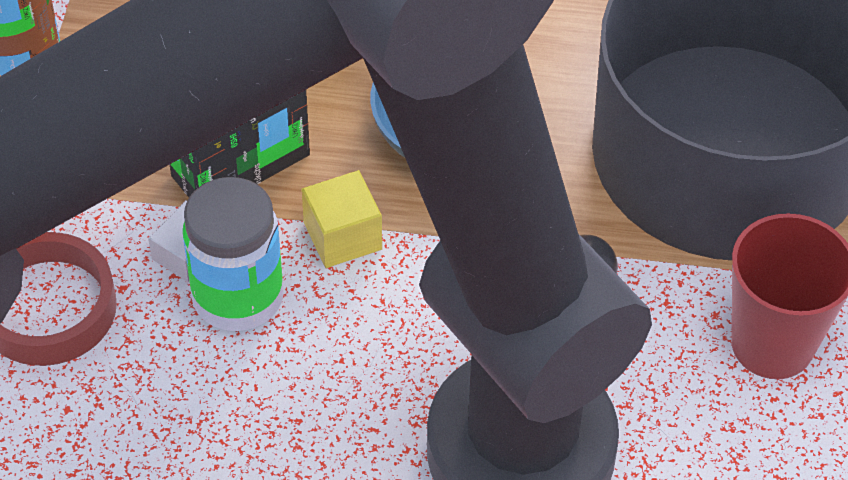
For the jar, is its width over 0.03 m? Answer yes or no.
Yes.
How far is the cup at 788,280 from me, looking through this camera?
The cup at 788,280 lies at roughly 1.34 m from the camera.
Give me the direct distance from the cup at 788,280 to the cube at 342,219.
The cup at 788,280 and the cube at 342,219 are 0.30 m apart.
